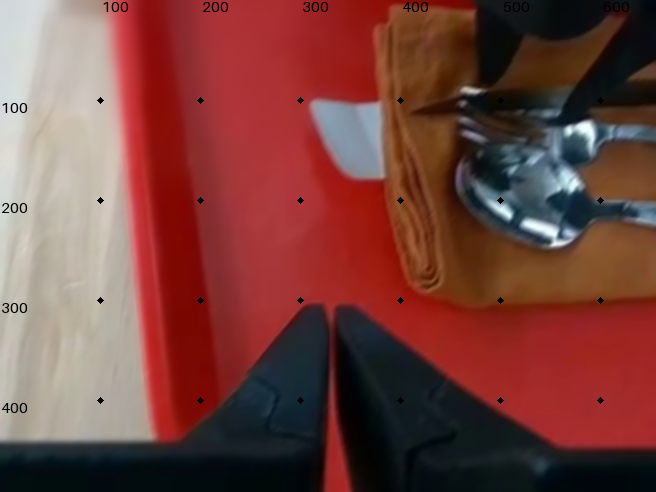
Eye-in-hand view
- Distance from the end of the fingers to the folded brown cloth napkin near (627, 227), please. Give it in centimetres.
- 16.4 centimeters from the fingertips.
